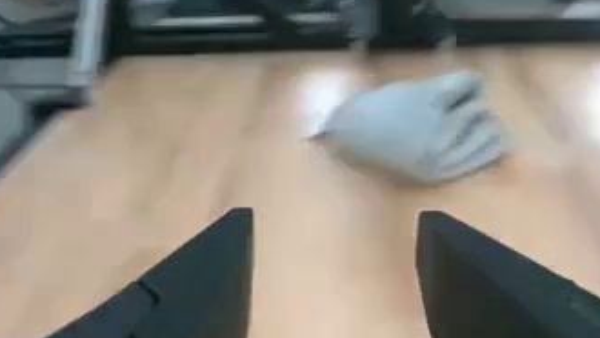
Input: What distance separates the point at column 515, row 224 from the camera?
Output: 0.387 m.
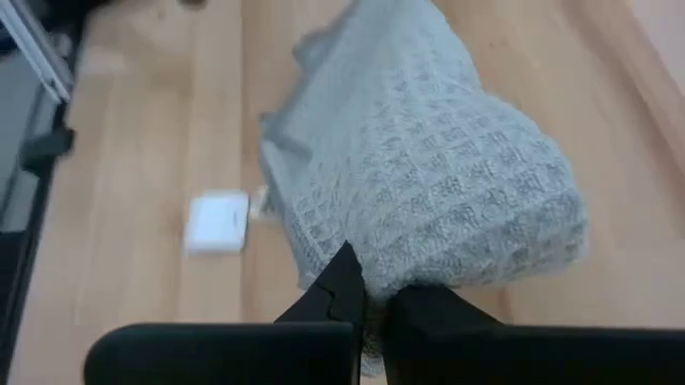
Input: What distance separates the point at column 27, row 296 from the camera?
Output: 0.264 m.
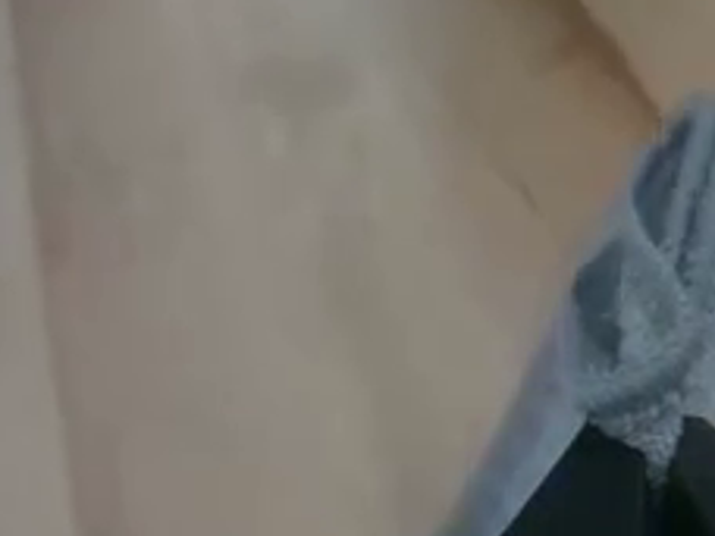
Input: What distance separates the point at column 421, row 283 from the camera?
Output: 0.204 m.
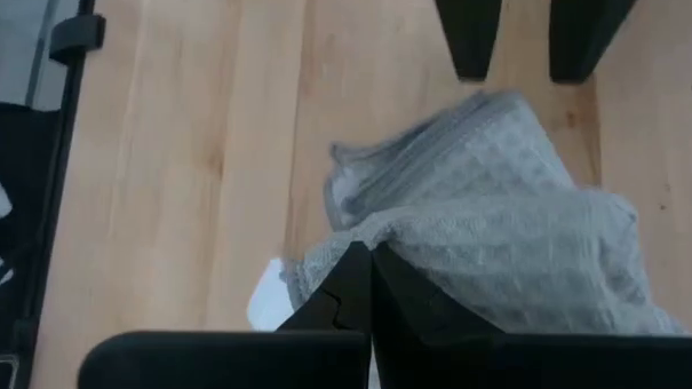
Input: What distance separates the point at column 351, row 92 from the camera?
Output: 0.194 m.
